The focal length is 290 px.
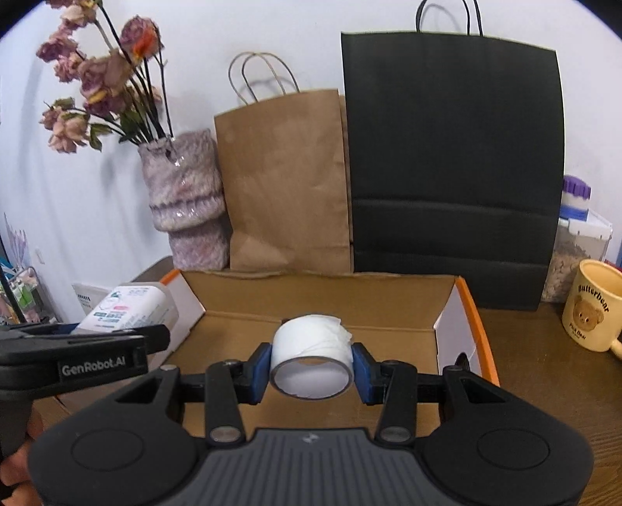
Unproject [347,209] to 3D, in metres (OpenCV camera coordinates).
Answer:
(0.046, -0.094, 0.371)

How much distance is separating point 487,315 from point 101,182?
865 millimetres

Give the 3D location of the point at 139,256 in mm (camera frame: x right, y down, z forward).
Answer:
(-451, -65, 657)

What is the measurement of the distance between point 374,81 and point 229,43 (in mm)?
285

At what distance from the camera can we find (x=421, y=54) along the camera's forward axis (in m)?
0.211

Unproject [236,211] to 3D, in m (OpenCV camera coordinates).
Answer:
(-0.119, -0.110, 0.437)

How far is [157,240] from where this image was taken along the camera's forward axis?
0.606m

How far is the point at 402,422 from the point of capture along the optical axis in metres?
0.061

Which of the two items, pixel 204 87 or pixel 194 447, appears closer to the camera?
pixel 194 447

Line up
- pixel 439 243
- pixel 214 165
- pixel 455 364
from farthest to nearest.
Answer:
pixel 214 165 → pixel 439 243 → pixel 455 364

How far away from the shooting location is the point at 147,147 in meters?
0.336

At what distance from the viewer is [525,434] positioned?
1.82 inches

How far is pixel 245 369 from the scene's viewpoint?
100 mm

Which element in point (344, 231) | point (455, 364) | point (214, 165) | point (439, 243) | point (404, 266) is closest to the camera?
point (455, 364)

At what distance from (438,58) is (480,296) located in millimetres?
276

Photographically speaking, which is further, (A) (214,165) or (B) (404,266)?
(A) (214,165)

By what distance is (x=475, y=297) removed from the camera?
1.027 feet

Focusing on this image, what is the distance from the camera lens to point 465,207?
0.896 feet

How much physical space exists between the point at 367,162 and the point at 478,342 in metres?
0.210

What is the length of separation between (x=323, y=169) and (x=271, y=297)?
6.92 inches

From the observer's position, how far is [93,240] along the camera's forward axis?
2.321 feet

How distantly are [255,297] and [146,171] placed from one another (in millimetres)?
264

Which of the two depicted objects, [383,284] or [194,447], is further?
[383,284]
